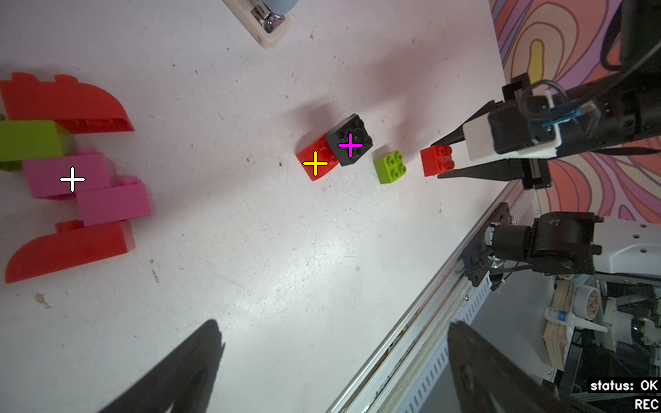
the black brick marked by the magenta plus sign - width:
4 cm
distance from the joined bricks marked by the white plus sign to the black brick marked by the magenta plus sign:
19 cm
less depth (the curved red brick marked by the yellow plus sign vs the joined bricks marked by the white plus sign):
the joined bricks
